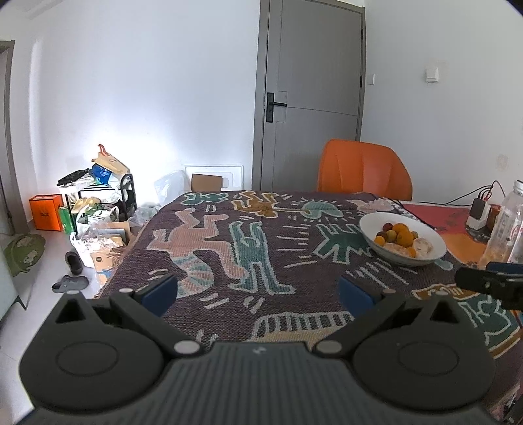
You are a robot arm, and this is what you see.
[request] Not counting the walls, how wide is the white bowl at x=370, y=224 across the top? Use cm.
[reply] Approx. 18.4 cm
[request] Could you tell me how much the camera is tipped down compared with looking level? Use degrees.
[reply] Approx. 24°
